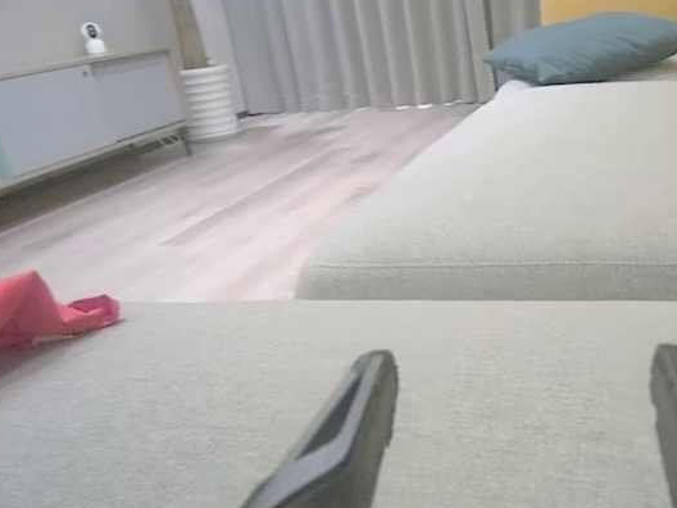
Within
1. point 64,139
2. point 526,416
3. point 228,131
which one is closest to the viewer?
point 526,416

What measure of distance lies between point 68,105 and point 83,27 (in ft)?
2.157

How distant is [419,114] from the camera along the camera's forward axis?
3.669 meters

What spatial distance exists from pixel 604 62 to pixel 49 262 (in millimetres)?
1687

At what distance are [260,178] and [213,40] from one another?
177.9cm

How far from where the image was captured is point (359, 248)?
28.85 inches

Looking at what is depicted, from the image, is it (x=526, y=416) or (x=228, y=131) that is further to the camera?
(x=228, y=131)

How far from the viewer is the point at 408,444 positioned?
31.3 centimetres

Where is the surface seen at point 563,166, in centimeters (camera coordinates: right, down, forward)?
(28.7, -11.8, 79.6)

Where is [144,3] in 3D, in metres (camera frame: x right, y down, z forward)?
(-0.939, -1.257, 3.689)

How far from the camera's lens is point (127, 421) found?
405 mm

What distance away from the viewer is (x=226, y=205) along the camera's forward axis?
2417 mm

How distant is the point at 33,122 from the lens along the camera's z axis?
268.8 centimetres

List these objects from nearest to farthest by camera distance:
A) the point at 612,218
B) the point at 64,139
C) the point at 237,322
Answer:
1. the point at 237,322
2. the point at 612,218
3. the point at 64,139

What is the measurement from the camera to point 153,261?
6.436ft

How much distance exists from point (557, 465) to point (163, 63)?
3304 millimetres

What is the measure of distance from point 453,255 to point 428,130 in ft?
8.579

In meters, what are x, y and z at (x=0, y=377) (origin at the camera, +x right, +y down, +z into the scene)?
(-0.232, 0.090, 0.513)

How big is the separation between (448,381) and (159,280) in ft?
5.013

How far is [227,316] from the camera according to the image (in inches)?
21.67

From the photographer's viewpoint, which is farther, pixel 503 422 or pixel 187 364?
pixel 187 364

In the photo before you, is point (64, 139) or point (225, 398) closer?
point (225, 398)

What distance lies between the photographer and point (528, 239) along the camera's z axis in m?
0.645
